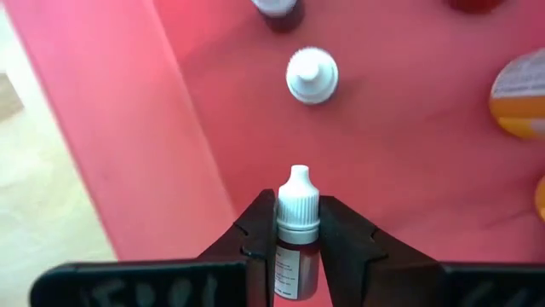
Determine whether the white-capped bottle near (x=297, y=223) is located at a distance greater than 8 inches from the camera. (Y/N) N
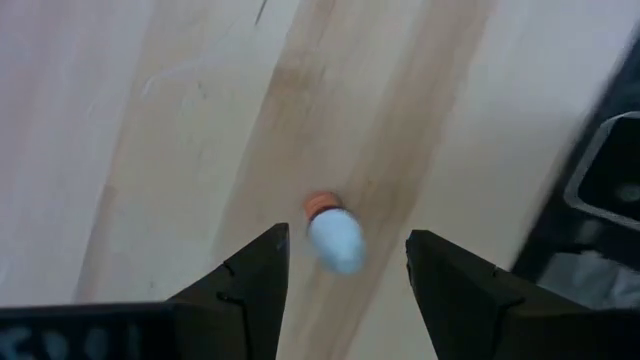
Determine whether point (x=39, y=18) is located at a distance greater than 3 inches from the camera. (Y/N) Y
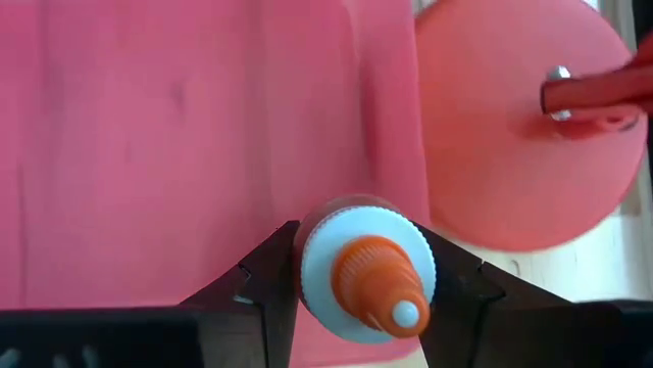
Determine whether point (x=604, y=53) is located at a distance greater than 5.2 inches from the camera. (Y/N) Y
